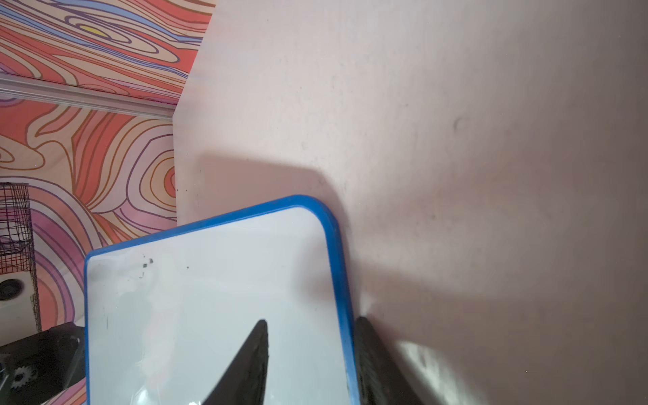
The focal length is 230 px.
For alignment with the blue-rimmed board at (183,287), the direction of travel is left.
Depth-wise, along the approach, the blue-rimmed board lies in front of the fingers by 86 mm.
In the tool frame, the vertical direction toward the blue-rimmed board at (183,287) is down.
